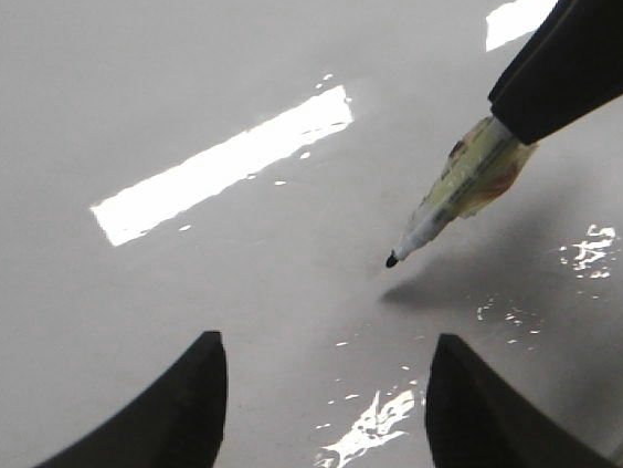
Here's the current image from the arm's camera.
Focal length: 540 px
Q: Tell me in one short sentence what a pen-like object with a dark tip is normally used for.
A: It is normally used for writing or drawing on a surface.
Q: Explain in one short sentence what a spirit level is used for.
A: A spirit level is used to check whether a surface is perfectly horizontal or vertical.
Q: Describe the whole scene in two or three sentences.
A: A smooth, glossy grey surface fills most of the view, with bright white reflections of lights and scattered shiny specks on it. Two blurry black fingers stand at the bottom edge, spaced apart. At the upper right, a pale pen-like object with a dark tip and a yellowish patch extends from a black part.
Q: What's the depth to the marker at (461, 188)?
A: Around 22.6 cm.
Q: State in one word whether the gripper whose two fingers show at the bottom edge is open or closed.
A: Open
